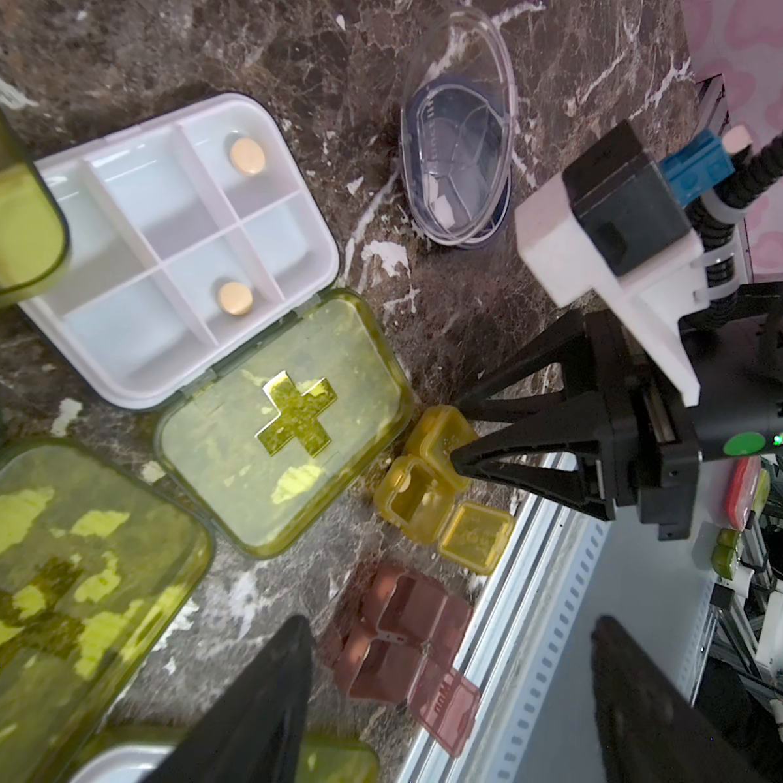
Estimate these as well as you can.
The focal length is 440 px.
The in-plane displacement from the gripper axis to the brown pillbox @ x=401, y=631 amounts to 2.4 centimetres left and 10.9 centimetres down.
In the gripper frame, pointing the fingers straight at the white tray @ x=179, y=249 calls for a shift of 8.5 centimetres left and 6.3 centimetres up.
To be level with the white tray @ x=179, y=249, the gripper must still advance 8.0 centimetres.
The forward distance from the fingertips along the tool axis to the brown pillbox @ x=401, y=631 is 8.0 centimetres.
